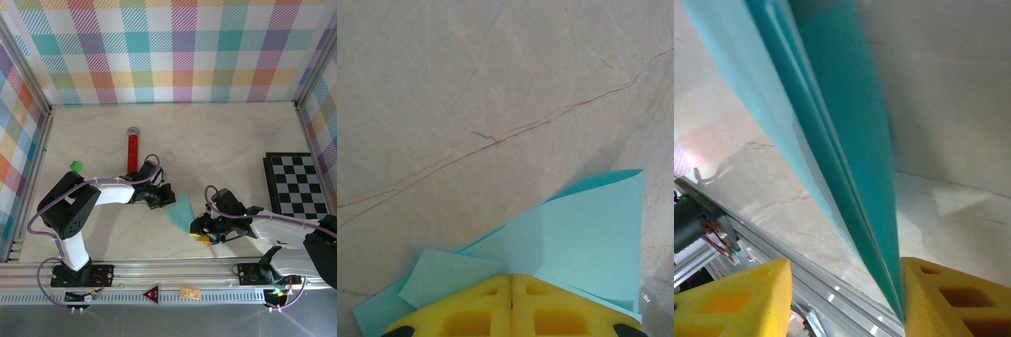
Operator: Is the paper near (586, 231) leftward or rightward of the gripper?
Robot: Right.
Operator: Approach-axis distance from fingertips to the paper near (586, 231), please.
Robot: Around 0.017 metres.
